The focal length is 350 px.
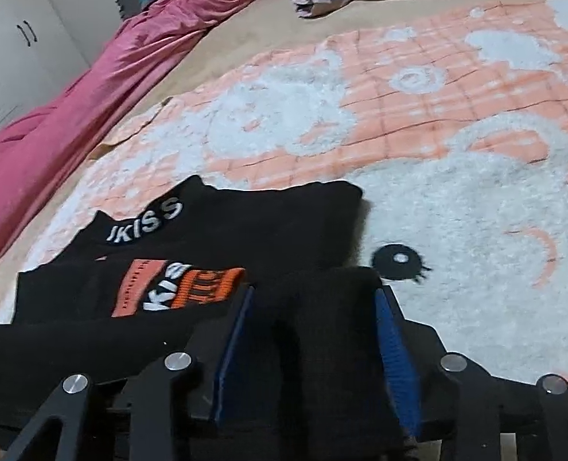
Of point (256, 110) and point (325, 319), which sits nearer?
point (325, 319)

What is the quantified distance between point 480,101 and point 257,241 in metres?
0.221

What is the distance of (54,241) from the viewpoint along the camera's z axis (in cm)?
43.6

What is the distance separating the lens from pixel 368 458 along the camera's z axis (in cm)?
9.2

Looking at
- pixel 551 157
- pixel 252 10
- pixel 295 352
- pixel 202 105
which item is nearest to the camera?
pixel 295 352

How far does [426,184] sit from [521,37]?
0.280m

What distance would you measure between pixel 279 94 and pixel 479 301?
353 millimetres

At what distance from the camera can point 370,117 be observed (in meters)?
0.302

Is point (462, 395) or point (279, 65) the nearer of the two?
point (462, 395)

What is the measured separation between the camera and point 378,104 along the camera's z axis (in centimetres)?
31.3

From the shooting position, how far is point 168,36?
0.981 meters

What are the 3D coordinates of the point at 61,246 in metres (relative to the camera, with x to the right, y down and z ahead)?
(-0.304, 0.026, 0.411)

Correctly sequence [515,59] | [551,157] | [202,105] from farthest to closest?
[202,105], [515,59], [551,157]

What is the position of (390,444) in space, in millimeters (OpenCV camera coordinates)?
(32, 69, 93)

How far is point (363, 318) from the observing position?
4.88 inches

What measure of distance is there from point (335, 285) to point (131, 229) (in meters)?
0.246

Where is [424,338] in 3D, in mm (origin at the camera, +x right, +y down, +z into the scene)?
(37, 29, 85)

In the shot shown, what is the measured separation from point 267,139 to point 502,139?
0.227m

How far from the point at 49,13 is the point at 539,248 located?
3.250m

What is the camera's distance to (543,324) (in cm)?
12.7

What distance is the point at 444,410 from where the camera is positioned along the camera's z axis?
62mm

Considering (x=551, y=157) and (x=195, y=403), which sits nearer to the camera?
(x=195, y=403)

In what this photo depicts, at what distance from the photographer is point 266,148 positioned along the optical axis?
34.2cm
